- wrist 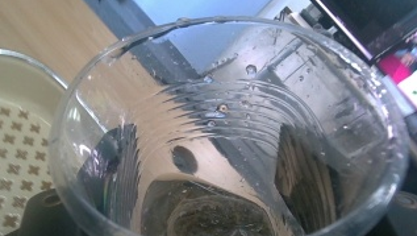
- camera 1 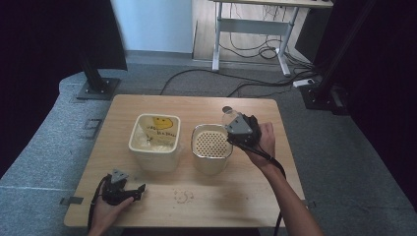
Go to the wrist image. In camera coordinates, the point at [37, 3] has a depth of four hundred ten millimetres.
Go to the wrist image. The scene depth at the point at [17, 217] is one hundred forty-six millimetres.
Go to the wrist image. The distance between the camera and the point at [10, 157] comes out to one hundred sixty-three millimetres.
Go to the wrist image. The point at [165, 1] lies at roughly one thousand eight hundred forty-six millimetres from the camera.
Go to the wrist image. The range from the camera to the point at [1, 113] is one hundred seventy-five millimetres.
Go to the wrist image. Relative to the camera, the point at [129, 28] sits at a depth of one thousand eight hundred twenty-nine millimetres.
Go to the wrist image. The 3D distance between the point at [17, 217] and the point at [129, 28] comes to one thousand eight hundred forty-three millimetres.
